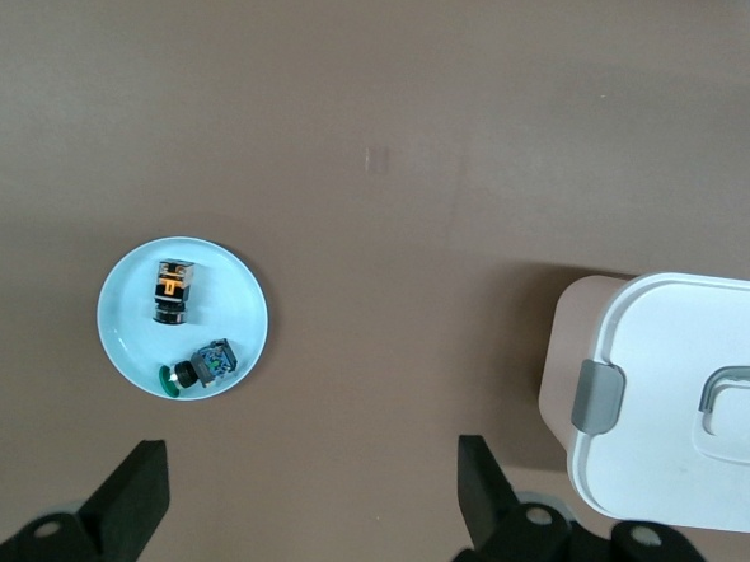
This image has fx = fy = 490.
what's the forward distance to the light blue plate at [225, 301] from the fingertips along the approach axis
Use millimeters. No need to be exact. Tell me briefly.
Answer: Around 390 millimetres forward.
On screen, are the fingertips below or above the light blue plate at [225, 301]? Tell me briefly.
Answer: In the picture, the fingertips are below the light blue plate at [225, 301].
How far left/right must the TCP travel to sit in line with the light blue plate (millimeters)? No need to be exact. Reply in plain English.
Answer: 127 millimetres to the left to line up with the light blue plate.
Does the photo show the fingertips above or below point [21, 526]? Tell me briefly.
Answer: The fingertips appear above point [21, 526] in the photo.
